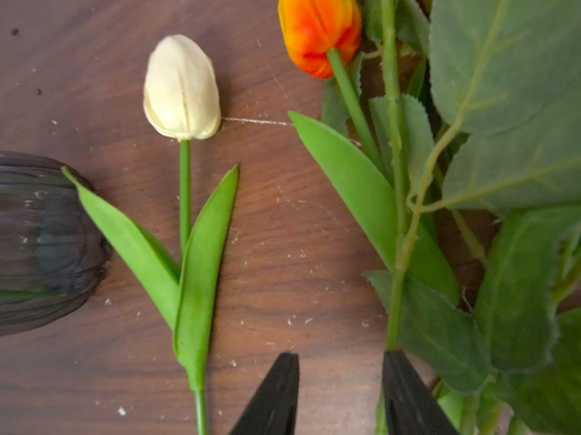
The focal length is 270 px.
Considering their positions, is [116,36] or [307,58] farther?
[116,36]

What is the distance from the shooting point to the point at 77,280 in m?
0.188

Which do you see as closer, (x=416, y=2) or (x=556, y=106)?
(x=556, y=106)

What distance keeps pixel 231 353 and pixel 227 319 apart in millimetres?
18

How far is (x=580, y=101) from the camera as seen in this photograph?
0.171ft

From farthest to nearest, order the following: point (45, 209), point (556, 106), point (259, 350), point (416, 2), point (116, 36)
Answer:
point (116, 36), point (45, 209), point (259, 350), point (416, 2), point (556, 106)

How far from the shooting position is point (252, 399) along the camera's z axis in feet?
0.234

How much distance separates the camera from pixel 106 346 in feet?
0.661

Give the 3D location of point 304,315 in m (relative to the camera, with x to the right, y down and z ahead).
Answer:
(0.008, 0.046, 0.136)

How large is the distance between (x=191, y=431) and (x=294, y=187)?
0.479 ft

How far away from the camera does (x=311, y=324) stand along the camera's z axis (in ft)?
0.442

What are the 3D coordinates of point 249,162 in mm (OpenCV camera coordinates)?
(-22, -29, 156)

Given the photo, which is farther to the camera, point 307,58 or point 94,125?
point 94,125

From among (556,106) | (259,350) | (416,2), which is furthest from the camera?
(259,350)

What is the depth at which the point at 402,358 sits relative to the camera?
77 mm

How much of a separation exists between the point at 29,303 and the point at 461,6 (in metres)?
0.235

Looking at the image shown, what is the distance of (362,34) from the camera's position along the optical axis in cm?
11.6

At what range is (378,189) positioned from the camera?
93 mm

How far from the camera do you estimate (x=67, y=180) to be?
18.4 centimetres

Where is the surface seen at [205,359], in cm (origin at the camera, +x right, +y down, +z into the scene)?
(-4.6, 7.4, 15.7)

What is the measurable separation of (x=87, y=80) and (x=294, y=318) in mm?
229

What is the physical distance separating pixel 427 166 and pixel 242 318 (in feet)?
0.401

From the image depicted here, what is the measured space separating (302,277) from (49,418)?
0.230 meters
